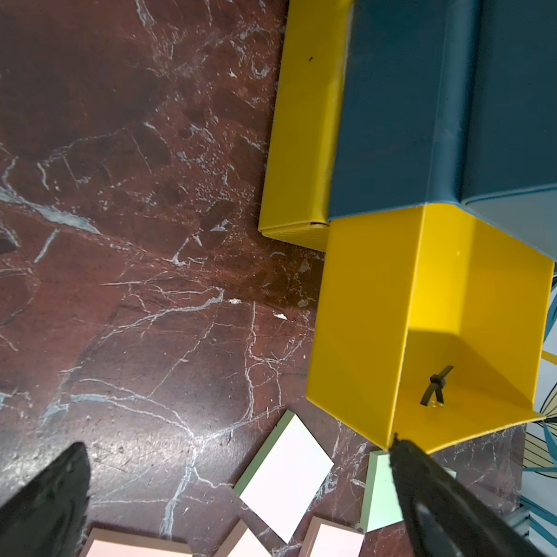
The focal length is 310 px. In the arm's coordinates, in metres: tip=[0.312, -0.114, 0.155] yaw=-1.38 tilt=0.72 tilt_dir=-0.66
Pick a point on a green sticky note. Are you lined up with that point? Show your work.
Green sticky note: pixel (382, 511)
Spot straight below the gripper: (126, 354)
Gap right in the picture ~ 0.274 m
Gap up in the picture ~ -0.203 m
Picture right, in the arm's axes = (cos(yaw), sin(yaw)) = (cos(-1.38), sin(-1.38)) = (0.190, -0.982)
Picture up, in the arm's axes = (-sin(yaw), cos(yaw)) = (0.982, 0.190)
Move = gap right * picture right + gap up * picture up = 0.274 * (0.190, -0.982) + (-0.203) * (0.982, 0.190) = (-0.147, -0.308) m
New position = tip + move = (0.312, -0.114) + (-0.147, -0.308) = (0.165, -0.422) m
Length of the move = sqrt((-0.147)**2 + (-0.308)**2) = 0.341 m
Lined up (within 0.02 m)? 0.341 >= 0.02, so no
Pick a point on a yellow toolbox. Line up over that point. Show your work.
Yellow toolbox: pixel (434, 294)
Spot straight below the gripper: (126, 354)
Gap right in the picture ~ 0.234 m
Gap up in the picture ~ 0.033 m
Picture right, in the arm's axes = (cos(yaw), sin(yaw)) = (cos(-1.38), sin(-1.38)) = (0.190, -0.982)
Picture up, in the arm's axes = (-sin(yaw), cos(yaw)) = (0.982, 0.190)
Move = gap right * picture right + gap up * picture up = 0.234 * (0.190, -0.982) + 0.033 * (0.982, 0.190) = (0.077, -0.224) m
New position = tip + move = (0.312, -0.114) + (0.077, -0.224) = (0.389, -0.338) m
Length of the move = sqrt(0.077**2 + (-0.224)**2) = 0.237 m
Lined up to begin with (within 0.02 m)? 0.237 >= 0.02, so no
